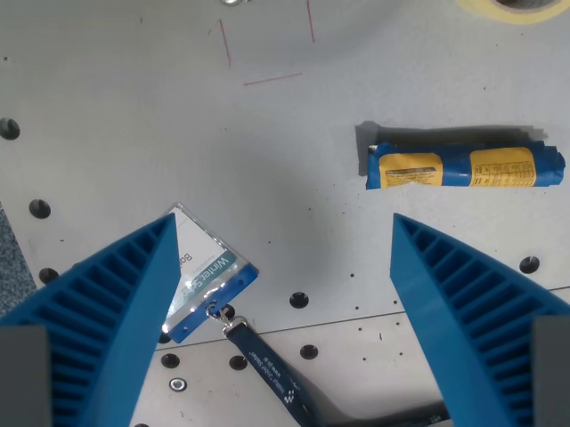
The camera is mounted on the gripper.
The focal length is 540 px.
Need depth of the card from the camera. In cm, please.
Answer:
Close to 49.1cm.
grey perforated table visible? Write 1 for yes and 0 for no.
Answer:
1
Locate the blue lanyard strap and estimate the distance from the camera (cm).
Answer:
x=267, y=374, 52.5cm
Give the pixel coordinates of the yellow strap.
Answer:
I can't find the yellow strap in this picture.
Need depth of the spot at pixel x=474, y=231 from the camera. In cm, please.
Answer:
The spot at pixel x=474, y=231 sits about 47.9cm away.
